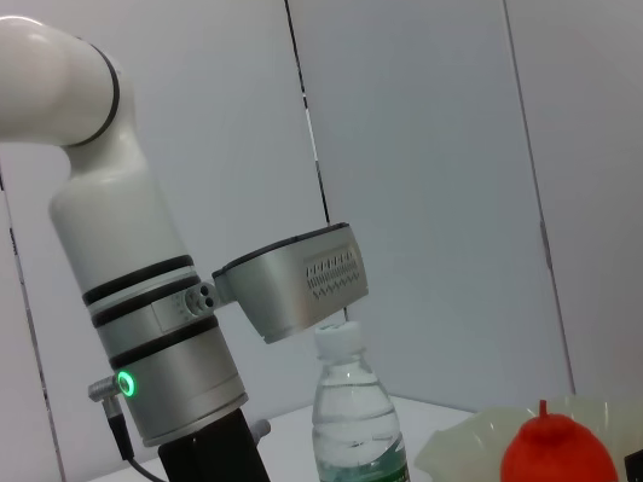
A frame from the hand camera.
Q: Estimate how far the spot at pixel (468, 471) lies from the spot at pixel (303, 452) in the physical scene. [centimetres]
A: 28.6 cm
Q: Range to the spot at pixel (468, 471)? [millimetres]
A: 585 mm
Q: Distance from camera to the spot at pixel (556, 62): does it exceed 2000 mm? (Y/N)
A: N
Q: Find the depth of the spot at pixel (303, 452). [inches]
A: 32.6 in
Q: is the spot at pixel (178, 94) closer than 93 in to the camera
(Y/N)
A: Y
